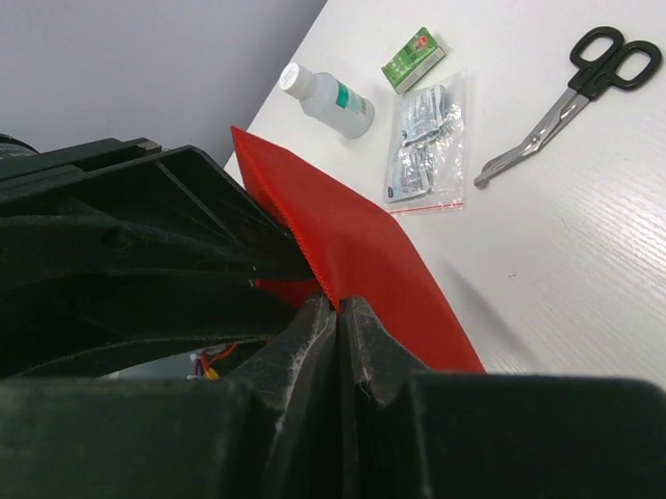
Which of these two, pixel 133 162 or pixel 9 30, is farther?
pixel 9 30

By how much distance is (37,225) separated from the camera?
0.126 metres

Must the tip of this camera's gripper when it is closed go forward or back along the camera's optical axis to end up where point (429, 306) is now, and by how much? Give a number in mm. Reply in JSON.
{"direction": "forward", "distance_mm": 61}

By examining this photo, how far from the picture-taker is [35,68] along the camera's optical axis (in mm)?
544

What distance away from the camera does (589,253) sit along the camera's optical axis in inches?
11.42

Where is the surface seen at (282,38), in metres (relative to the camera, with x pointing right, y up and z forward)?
(-0.073, 0.307, 0.652)

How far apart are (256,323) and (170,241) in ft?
0.198

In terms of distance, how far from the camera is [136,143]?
18.8 centimetres

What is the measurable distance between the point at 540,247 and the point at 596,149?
0.077 metres

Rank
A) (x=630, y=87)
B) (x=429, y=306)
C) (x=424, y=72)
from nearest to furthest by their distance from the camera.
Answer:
(x=429, y=306) < (x=630, y=87) < (x=424, y=72)

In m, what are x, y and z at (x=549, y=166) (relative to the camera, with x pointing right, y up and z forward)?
(0.159, 0.061, 0.323)

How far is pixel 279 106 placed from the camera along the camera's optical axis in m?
0.612

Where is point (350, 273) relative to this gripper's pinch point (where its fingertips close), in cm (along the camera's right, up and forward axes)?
(0.4, 0.9, 1.4)

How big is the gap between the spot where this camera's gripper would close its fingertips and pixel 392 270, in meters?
0.057

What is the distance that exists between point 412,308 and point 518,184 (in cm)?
19.3

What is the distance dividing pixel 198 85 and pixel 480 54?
412mm

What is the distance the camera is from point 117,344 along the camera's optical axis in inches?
6.61

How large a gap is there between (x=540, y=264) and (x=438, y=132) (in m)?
0.153

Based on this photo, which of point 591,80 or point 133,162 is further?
point 591,80

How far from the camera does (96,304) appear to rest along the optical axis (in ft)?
0.584

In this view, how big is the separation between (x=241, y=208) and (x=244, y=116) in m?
0.557

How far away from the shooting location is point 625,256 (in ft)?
0.901

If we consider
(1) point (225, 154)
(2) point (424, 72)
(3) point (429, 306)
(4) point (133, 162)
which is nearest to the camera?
(4) point (133, 162)

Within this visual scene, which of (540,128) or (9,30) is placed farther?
(9,30)

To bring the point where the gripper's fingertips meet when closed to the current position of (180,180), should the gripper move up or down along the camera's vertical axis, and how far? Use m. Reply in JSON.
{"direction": "up", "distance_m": 0.046}

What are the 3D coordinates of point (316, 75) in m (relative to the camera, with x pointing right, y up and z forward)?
(-0.015, 0.166, 0.426)

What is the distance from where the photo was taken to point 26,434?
0.032 m
